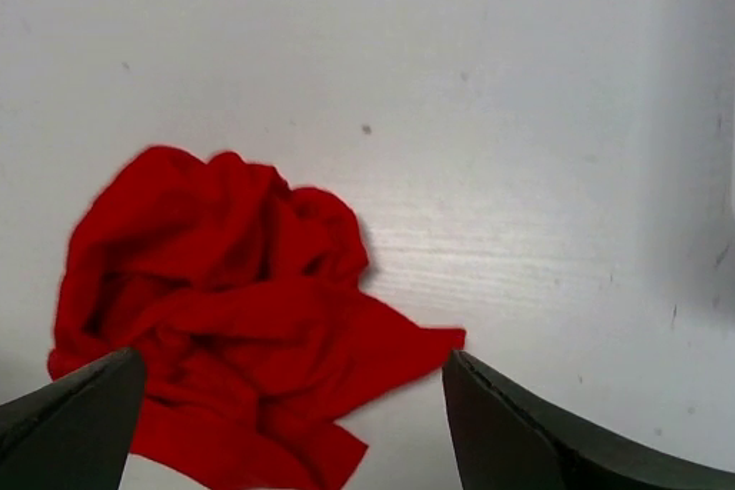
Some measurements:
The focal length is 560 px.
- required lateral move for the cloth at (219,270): Left.
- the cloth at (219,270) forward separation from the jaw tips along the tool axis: 13 centimetres.
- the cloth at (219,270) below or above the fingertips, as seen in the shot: Above.
